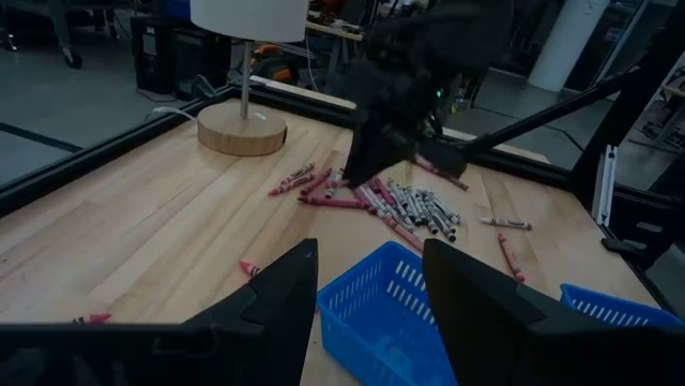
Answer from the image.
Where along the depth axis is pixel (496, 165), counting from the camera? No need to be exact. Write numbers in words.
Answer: Sixty-nine centimetres
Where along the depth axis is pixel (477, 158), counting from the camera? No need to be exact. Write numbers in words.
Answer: Sixty-nine centimetres
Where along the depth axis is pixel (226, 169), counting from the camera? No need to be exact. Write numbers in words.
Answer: Forty-eight centimetres
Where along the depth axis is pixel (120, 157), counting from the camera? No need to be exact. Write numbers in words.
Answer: Forty-six centimetres
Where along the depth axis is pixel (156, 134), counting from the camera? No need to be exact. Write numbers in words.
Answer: Fifty-two centimetres
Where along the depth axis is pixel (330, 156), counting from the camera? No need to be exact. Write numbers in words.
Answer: Fifty-nine centimetres
